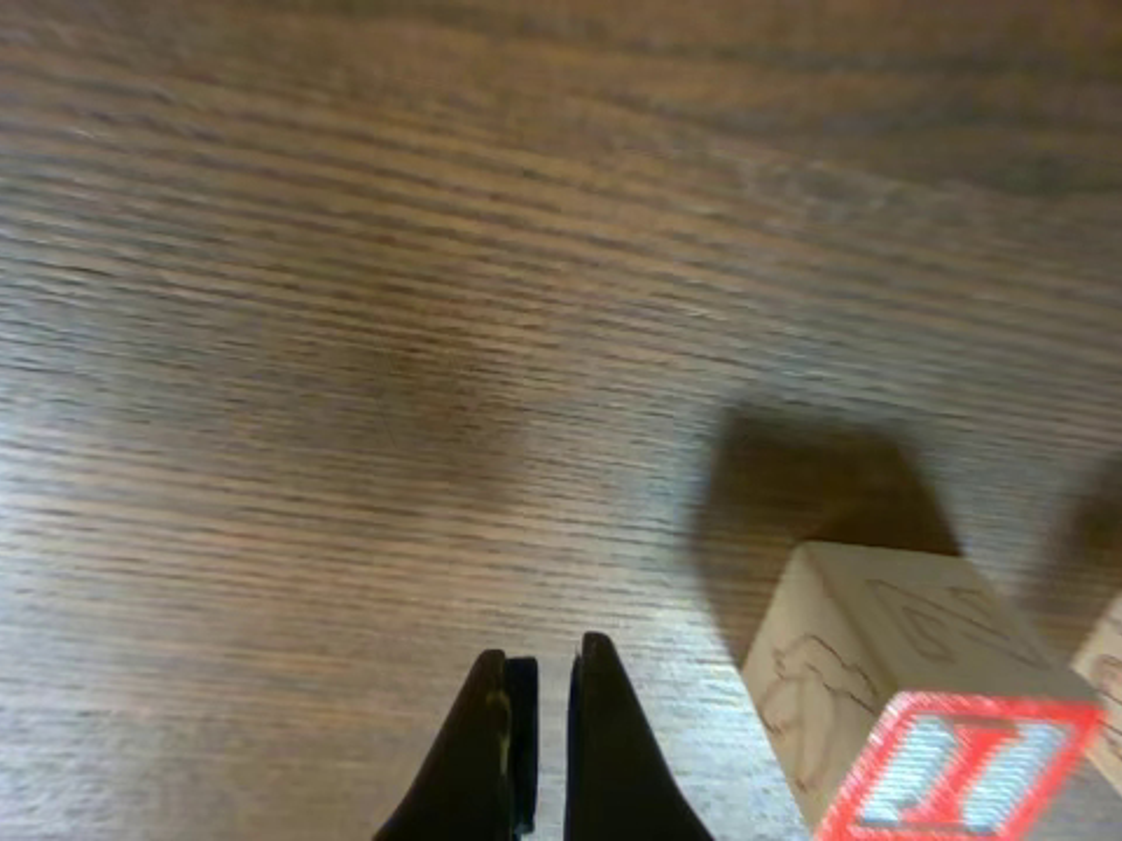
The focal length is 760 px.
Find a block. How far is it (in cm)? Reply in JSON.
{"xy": [931, 723], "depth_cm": 9.2}
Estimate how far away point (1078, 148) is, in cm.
9.4
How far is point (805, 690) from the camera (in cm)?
10.7
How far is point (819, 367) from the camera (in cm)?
10.4
